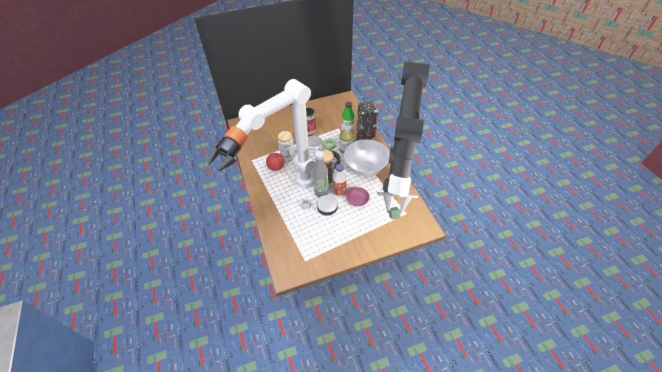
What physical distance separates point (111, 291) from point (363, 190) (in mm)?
1680

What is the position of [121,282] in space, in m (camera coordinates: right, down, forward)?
(-1.251, 0.576, 2.225)

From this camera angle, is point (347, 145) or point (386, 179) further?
point (347, 145)

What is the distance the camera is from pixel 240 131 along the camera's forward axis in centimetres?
118.4

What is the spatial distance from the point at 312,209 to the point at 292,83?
0.520m

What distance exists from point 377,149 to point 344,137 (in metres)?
0.158

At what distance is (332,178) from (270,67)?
641 mm

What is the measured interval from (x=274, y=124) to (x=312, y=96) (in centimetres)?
29.4

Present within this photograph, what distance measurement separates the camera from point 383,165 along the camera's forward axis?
160.5 centimetres

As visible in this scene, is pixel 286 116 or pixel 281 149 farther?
pixel 286 116

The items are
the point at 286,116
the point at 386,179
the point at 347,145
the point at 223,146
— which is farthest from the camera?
the point at 286,116

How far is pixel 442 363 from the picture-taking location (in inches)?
75.48

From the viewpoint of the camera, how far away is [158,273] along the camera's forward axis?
2258mm

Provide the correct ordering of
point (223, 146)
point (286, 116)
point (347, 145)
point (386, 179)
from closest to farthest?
point (223, 146)
point (386, 179)
point (347, 145)
point (286, 116)

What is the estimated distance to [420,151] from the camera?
9.425 feet

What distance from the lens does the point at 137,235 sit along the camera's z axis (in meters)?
2.429

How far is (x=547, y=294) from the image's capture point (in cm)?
214.2

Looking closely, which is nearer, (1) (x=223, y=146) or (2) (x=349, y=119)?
(1) (x=223, y=146)

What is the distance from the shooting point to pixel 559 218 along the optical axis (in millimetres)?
2470

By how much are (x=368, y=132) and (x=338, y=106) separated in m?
0.338

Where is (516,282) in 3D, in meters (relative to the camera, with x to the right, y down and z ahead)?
(1.088, 0.567, 2.190)

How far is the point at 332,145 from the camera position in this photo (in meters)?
1.709

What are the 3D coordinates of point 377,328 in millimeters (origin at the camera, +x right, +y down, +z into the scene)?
(252, 777, 2035)
